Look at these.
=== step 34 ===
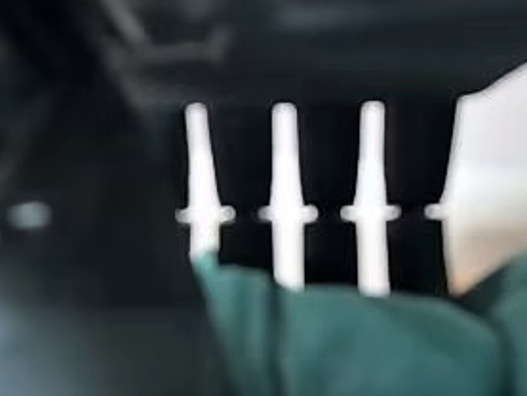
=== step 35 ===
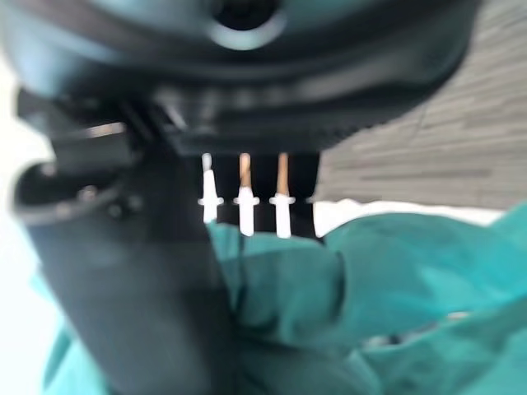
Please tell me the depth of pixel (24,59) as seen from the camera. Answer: around 2.0 inches
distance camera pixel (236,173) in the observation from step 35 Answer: around 5.2 inches
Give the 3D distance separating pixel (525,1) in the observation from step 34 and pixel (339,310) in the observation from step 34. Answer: around 2.0 inches
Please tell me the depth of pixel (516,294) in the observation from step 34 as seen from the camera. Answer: around 3.7 inches
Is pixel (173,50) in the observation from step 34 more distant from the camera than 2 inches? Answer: yes
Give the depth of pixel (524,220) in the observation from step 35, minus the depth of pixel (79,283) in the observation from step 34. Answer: 1.9 inches
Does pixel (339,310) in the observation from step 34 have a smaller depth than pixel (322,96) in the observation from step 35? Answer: no
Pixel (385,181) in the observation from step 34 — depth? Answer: around 4.8 inches
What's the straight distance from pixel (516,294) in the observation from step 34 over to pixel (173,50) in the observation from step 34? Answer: around 2.7 inches
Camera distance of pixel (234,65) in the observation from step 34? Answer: around 3.0 inches
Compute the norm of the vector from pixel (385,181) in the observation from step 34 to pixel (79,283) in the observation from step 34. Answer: around 2.9 inches
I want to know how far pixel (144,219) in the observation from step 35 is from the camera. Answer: around 2.6 inches
